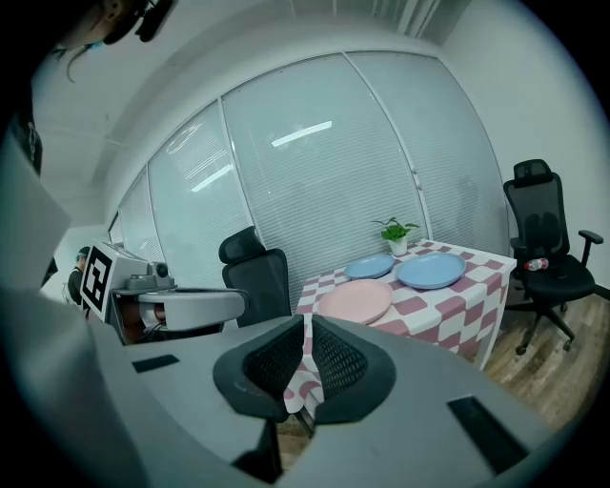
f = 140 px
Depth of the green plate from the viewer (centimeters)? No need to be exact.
not in view

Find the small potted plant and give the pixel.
column 395, row 233

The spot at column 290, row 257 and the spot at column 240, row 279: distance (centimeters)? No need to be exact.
35 cm

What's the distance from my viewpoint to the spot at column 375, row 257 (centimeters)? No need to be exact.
74 cm

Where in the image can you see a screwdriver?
can't see any screwdriver

